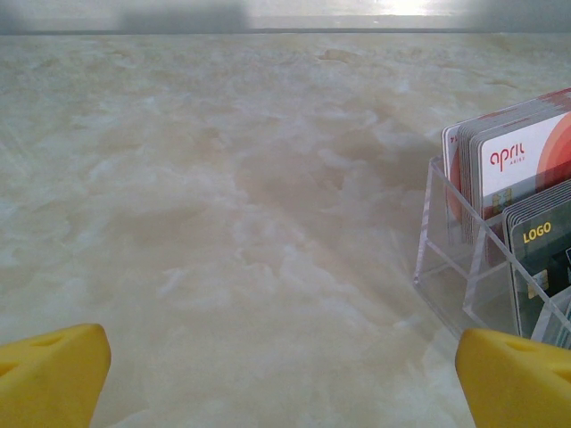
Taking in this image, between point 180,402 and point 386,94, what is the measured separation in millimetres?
279

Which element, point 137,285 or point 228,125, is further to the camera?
point 228,125

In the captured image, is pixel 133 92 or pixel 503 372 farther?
pixel 133 92

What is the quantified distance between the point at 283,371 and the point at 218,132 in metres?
0.18

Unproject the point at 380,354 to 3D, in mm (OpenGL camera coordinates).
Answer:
(45, -62, -156)

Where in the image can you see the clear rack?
(426, 232)

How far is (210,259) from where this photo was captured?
188 mm

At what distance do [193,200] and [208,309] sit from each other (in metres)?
0.07

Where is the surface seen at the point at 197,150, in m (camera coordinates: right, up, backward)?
(-0.058, 0.047, -0.247)

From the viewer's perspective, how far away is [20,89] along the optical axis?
0.29 metres

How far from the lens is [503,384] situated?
7.6 cm

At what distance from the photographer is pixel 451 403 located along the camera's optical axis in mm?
144

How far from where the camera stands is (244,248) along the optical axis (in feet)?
0.63

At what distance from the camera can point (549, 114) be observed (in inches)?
5.74

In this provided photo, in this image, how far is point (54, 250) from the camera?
7.44 inches

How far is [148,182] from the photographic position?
8.87 inches

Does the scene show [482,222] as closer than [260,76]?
Yes

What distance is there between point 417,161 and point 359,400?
166 mm
